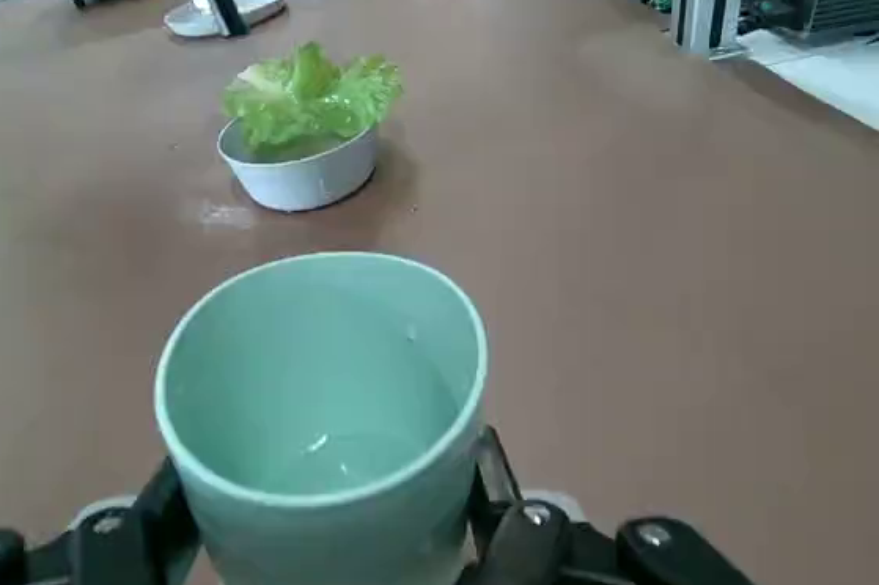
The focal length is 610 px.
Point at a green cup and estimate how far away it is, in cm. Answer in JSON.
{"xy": [321, 379], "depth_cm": 15.8}
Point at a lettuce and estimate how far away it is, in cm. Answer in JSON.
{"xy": [293, 99], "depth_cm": 46.4}
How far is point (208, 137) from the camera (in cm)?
56.9
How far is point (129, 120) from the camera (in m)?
0.64
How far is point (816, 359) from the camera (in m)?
0.26
